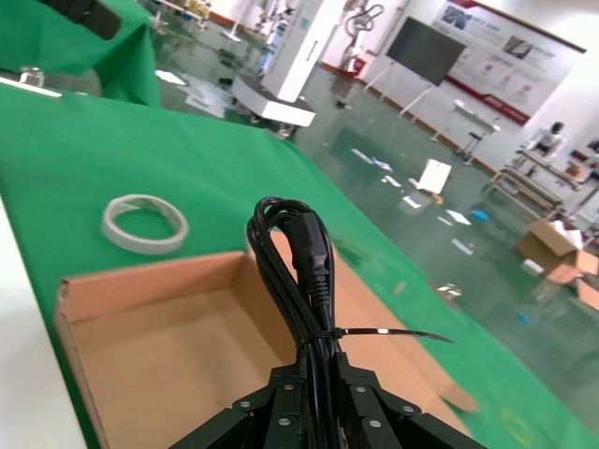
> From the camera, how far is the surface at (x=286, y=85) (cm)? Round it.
309 cm
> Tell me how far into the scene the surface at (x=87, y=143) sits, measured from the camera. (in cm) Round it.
50 cm
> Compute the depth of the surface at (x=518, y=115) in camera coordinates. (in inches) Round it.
267 in
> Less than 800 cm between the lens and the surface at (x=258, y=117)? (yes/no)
yes
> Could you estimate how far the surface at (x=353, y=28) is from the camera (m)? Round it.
3.09 m
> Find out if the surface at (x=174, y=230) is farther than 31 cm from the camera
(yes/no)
yes
